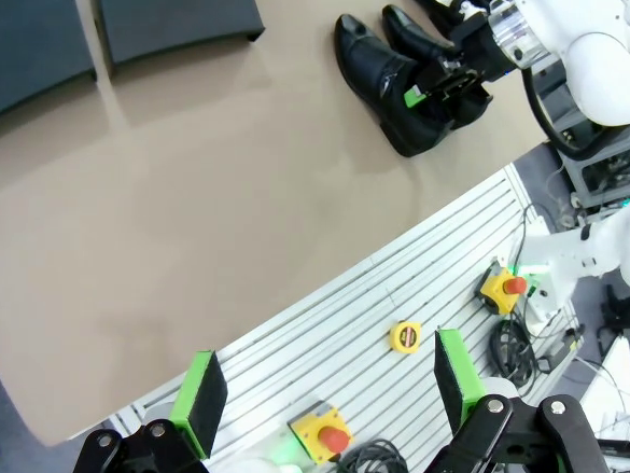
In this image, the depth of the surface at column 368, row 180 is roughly 58.5 cm.
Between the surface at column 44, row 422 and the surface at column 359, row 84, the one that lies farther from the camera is the surface at column 359, row 84.
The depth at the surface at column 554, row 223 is 227.3 cm.
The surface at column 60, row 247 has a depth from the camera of 39.9 cm.
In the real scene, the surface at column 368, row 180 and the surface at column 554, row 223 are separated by 226.1 cm, point to point.
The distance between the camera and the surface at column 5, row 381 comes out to 33.8 cm.
